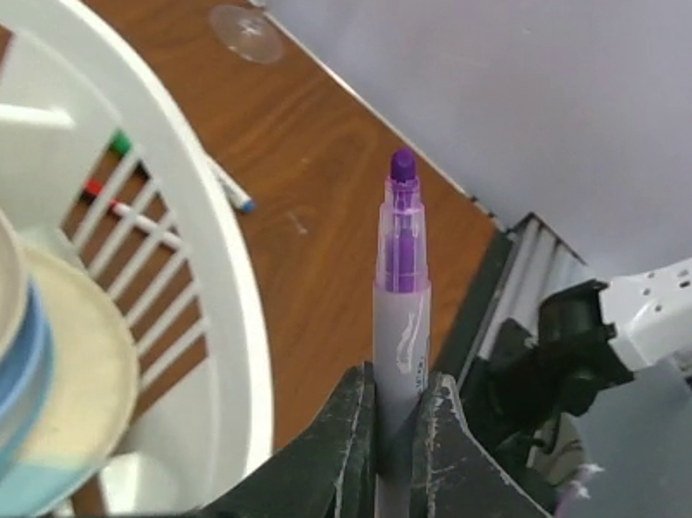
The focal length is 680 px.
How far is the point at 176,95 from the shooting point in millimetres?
626

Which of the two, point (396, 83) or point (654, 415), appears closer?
point (654, 415)

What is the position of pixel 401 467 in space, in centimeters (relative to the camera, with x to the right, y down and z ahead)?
(1.1, 4.1, 13.1)

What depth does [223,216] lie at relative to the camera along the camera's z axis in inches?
13.88

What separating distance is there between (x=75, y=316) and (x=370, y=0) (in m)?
0.529

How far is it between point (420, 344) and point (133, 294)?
400mm

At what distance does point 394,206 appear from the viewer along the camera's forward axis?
120 millimetres

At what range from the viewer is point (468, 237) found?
0.751m

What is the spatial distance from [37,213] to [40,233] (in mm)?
14

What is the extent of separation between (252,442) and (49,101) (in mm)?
241

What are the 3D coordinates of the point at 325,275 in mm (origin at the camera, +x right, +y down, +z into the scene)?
(-17, 15, 599)

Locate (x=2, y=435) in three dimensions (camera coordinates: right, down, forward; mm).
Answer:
(-153, 80, 322)

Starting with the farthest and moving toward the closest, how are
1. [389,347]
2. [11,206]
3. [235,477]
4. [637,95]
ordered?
[637,95]
[11,206]
[235,477]
[389,347]

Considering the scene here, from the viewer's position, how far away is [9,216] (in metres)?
0.436

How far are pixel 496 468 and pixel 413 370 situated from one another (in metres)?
0.041

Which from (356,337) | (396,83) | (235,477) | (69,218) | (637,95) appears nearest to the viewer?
(235,477)

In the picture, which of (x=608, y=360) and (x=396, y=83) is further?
(x=396, y=83)

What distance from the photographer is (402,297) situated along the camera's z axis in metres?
0.123

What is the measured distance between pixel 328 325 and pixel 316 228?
0.101 metres

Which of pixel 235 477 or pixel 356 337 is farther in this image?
pixel 356 337

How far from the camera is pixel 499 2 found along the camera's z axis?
71.7 centimetres

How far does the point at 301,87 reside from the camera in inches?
28.92

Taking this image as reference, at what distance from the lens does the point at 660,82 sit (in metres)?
0.684
